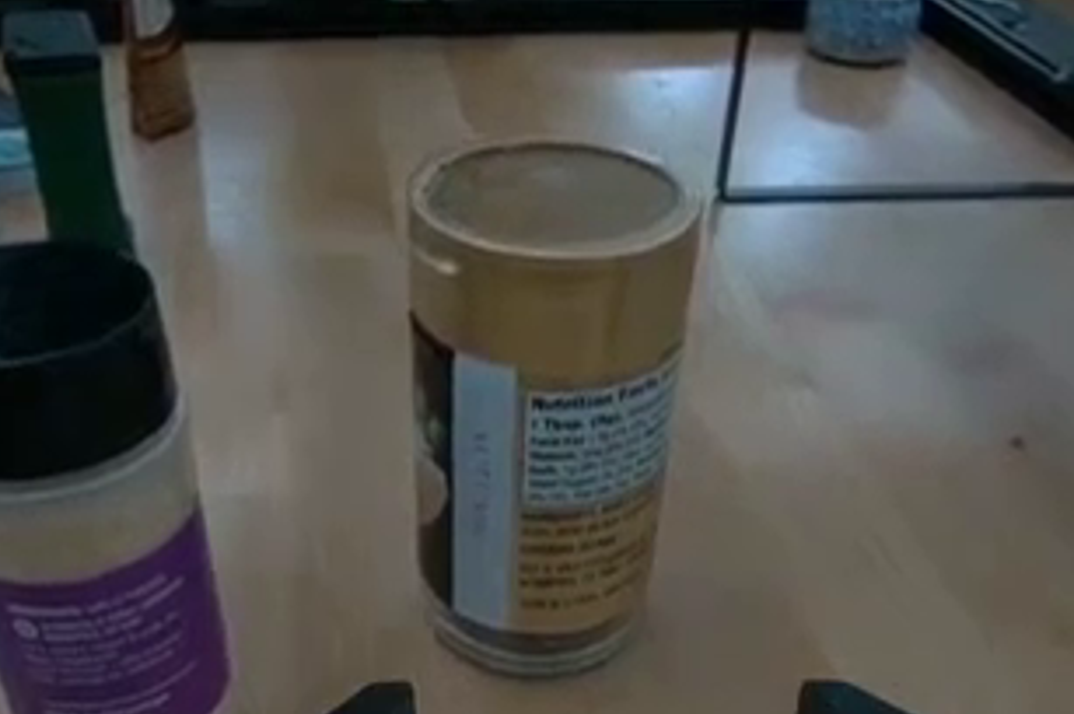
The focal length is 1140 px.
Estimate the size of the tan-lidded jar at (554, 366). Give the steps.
True size: about 12.1 cm
Endpoints: (554, 141), (554, 673)
Size in the image = 673 - 141 = 532 px
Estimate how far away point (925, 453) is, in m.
0.355
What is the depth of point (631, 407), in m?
0.233
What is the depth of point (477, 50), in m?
0.652
